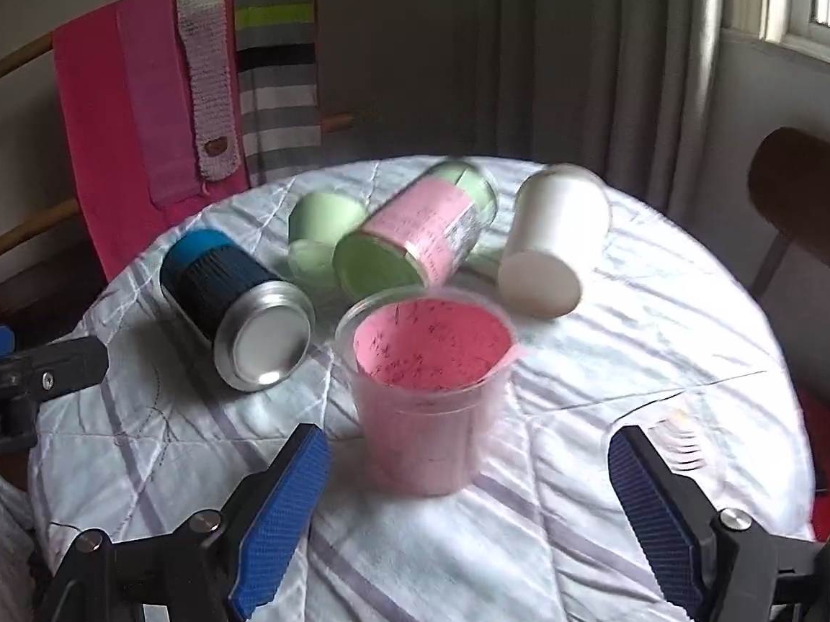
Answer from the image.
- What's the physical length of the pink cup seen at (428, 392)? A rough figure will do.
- I'd put the pink cup seen at (428, 392) at 9 centimetres.
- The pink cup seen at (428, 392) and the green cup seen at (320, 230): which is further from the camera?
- The green cup is more distant.
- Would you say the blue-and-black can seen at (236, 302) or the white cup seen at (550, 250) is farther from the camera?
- The white cup is more distant.
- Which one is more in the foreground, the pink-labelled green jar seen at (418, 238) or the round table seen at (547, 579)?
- The round table, it seems.
